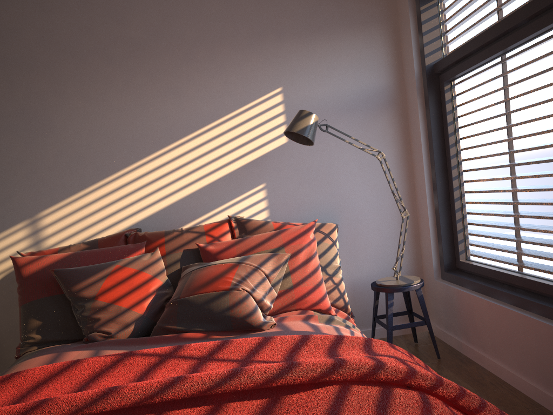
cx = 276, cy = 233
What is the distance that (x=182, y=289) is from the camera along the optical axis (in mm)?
2449

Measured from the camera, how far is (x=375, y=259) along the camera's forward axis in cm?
347

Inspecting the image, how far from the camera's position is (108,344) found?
2.24 m

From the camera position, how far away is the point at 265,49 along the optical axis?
129 inches

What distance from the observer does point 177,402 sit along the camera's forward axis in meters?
1.44

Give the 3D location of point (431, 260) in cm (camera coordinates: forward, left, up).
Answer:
(333, -108, -18)

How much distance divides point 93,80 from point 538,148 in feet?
8.87

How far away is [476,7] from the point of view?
2.70m

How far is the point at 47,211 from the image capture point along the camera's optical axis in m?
3.21

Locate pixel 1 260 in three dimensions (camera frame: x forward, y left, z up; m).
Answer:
(3.20, 1.84, -0.18)

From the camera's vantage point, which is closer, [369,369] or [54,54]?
[369,369]

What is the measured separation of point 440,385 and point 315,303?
3.84 feet

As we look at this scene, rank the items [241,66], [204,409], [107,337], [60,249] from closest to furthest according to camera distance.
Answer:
[204,409], [107,337], [60,249], [241,66]

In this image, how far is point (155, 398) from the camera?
1.36m

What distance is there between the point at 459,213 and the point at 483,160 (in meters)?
0.45

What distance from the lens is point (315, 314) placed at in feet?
8.32

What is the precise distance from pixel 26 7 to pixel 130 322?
2.22m

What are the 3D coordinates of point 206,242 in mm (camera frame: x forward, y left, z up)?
(2985, 440, -53)

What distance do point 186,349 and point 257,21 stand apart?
95.4 inches

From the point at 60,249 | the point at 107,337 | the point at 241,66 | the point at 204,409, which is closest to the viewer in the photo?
the point at 204,409

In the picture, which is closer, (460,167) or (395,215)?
(460,167)

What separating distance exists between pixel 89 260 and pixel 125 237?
0.37m
